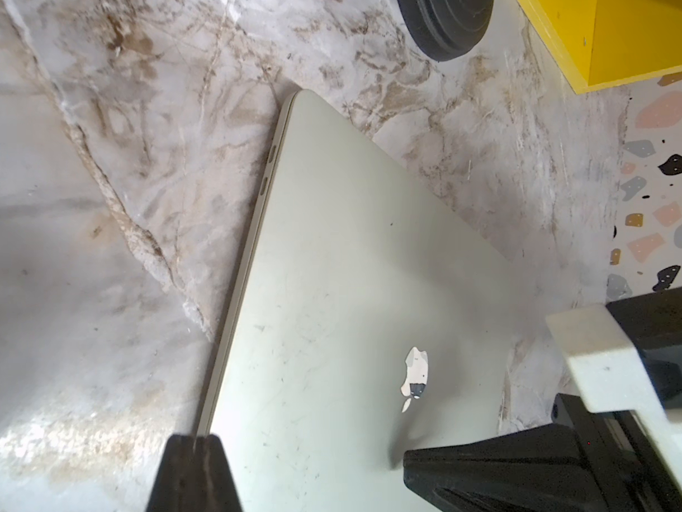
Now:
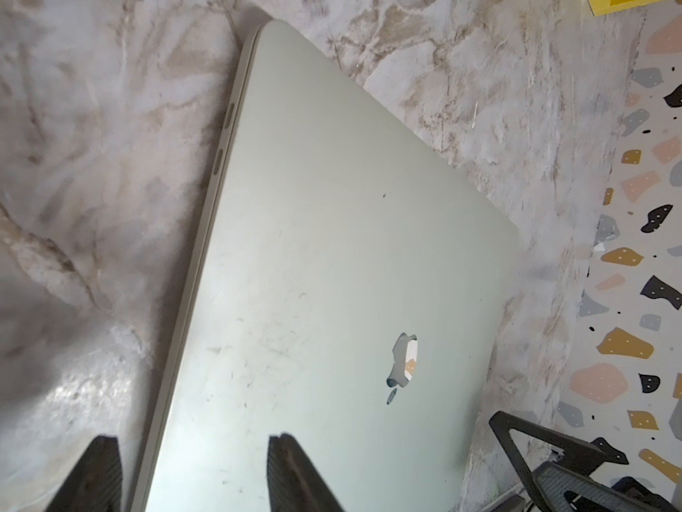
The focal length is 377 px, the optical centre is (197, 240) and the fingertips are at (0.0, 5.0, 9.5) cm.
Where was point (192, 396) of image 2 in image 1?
[242, 362]
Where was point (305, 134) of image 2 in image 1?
[327, 171]
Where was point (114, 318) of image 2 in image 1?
[186, 296]
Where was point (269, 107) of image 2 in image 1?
[300, 149]
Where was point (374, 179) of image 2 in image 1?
[382, 210]
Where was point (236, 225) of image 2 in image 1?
[277, 232]
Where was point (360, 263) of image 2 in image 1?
[374, 280]
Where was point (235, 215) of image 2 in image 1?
[276, 224]
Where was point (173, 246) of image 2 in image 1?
[229, 247]
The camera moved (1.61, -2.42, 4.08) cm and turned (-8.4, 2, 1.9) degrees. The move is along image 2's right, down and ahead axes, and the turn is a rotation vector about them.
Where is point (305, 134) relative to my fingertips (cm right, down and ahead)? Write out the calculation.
In image 1: (327, 171)
Lens distortion: small
Corrected for the turn = (327, 171) rotated by (8.4, -2, -1.9) degrees = (314, 109)
Shift in y = 109 − 134 = -25 px
Pixels from centre = 109 − 240 = -131 px
Depth = (focal length × move down − pixels from centre × move ahead) / shift = (377 × (-2.42) − (-131) × 4.08) / (-25) = (-912.34 − (-534.48)) / (-25) = -377.86 / (-25) = 15.1 cm
Right of the camera ≈ 4.3 cm
Down from the camera ≈ -4.0 cm
From the fingertips = (right, down, depth) − fingertips = (4.3, -4.0, 15.1) − (0.0, 5.0, 9.5) = (4.3, -9.0, 5.6) cm
Would the fingertips close on that exact spot? no
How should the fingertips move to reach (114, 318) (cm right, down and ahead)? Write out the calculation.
In image 1: (186, 296)
Lens distortion: small
Corrected for the turn = (186, 296) rotated by (8.4, -2, -1.9) degrees = (174, 241)
Shift in y = 241 − 318 = -77 px
Pixels from centre = 241 − 240 = 1 px
Depth = (focal length × move down − pixels from centre × move ahead) / shift = (377 × (-2.42) − 1 × 4.08) / (-77) = (-912.34 − 4.08) / (-77) = -916.42 / (-77) = 11.9 cm
Right of the camera ≈ -2.6 cm
Down from the camera ≈ 2.3 cm
From the fingertips = (right, down, depth) − fingertips = (-2.6, 2.3, 11.9) − (0.0, 5.0, 9.5) = (-2.6, -2.7, 2.4) cm
Would the fingertips close on that exact spot? no
